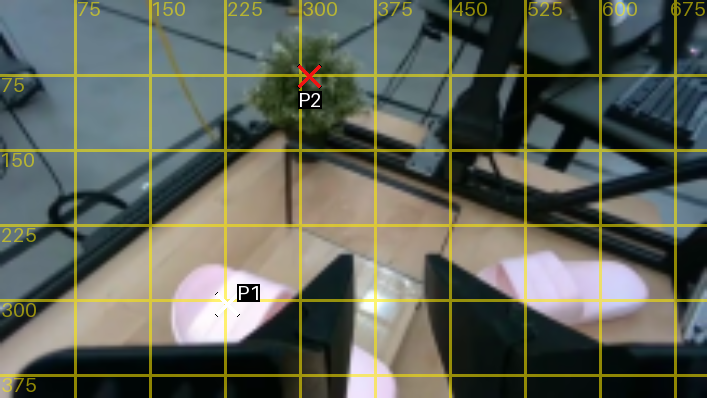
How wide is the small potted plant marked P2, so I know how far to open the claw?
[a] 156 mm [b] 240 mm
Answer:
a
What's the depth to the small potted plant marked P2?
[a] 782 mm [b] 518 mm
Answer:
b
